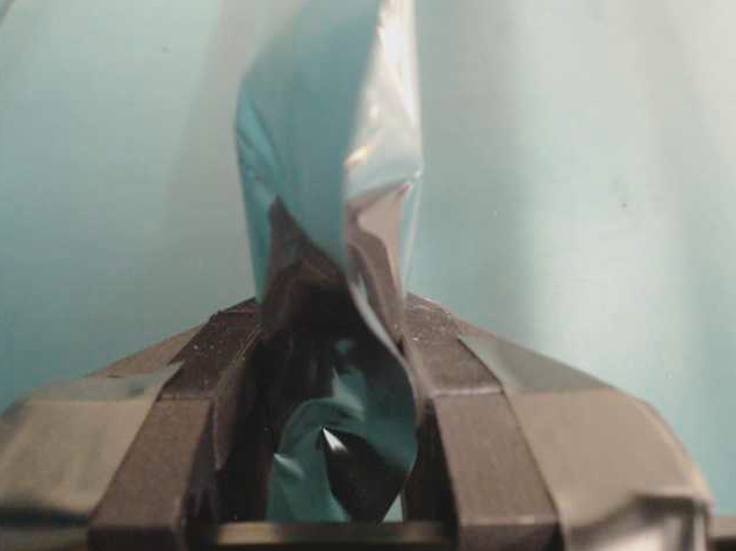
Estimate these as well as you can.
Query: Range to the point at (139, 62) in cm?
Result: 20.3 cm.
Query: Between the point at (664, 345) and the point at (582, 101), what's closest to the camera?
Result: The point at (664, 345).
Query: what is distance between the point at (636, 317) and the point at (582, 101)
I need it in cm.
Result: 6.9 cm.
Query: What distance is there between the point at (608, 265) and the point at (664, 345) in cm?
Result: 2.3 cm.
